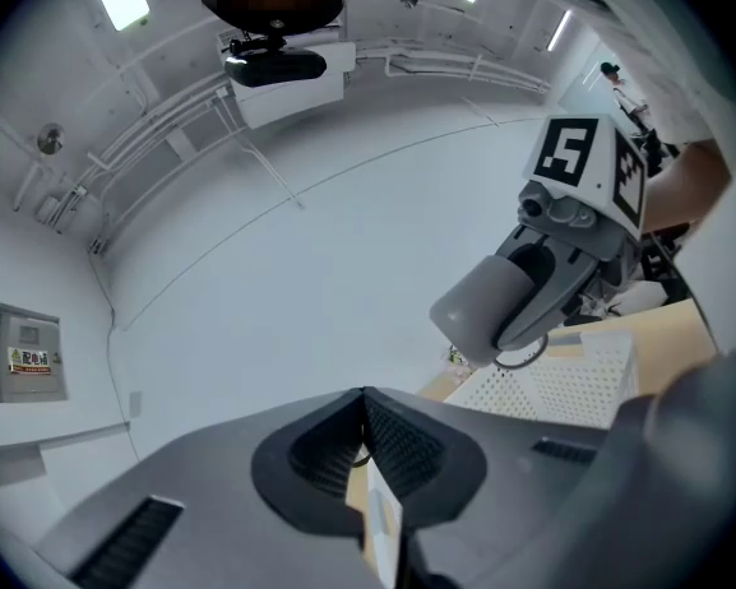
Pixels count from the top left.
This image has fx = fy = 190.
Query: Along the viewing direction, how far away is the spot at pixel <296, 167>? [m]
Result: ~1.164 metres
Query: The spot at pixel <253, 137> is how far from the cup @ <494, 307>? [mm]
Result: ~2057 millimetres
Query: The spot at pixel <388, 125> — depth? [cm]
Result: ~138.0 centimetres
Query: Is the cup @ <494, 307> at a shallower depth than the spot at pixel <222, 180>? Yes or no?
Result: Yes
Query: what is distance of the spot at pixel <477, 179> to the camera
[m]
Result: ~1.289 metres
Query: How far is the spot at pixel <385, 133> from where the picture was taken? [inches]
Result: ~52.9 inches
